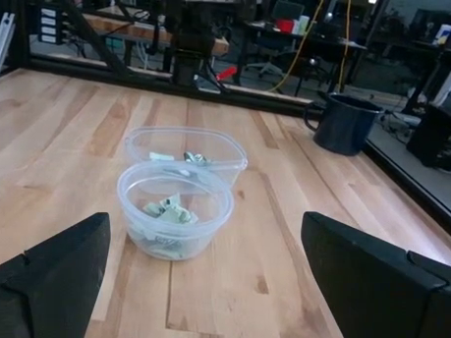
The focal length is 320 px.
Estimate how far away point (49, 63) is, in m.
0.696
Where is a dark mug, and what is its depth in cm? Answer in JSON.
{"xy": [350, 113], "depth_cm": 55.5}
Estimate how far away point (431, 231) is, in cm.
41.2
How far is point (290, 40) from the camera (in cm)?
338.6
